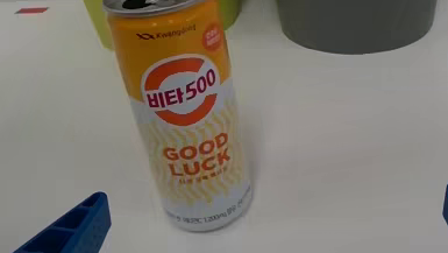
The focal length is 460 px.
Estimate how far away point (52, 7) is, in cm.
62.7
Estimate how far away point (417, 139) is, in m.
0.31
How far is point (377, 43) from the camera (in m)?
0.42
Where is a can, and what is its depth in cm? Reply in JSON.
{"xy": [171, 50], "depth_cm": 19.5}
